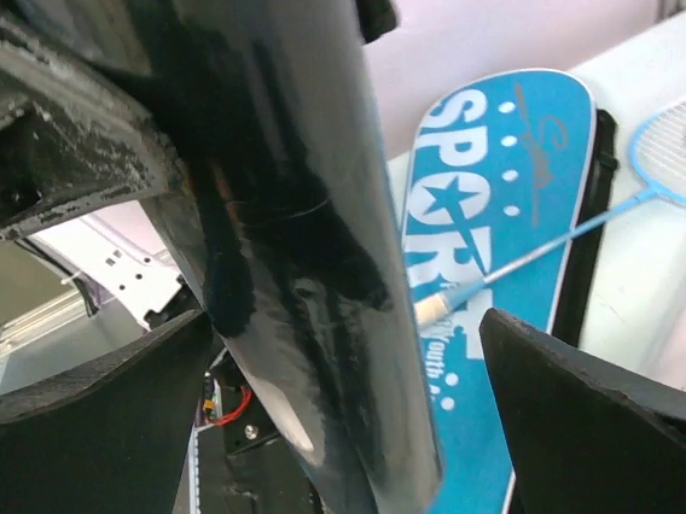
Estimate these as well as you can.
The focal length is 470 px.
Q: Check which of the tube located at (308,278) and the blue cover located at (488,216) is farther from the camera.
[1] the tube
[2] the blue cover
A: [2] the blue cover
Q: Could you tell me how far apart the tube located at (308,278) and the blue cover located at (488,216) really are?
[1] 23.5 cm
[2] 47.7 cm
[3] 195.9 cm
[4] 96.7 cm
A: [2] 47.7 cm
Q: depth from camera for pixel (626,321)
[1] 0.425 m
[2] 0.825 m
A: [1] 0.425 m
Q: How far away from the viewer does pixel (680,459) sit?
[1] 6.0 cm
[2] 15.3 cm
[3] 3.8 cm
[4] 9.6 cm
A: [1] 6.0 cm
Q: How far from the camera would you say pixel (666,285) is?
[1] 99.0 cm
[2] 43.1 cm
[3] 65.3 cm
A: [2] 43.1 cm
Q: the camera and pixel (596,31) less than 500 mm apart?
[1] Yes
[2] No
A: [2] No
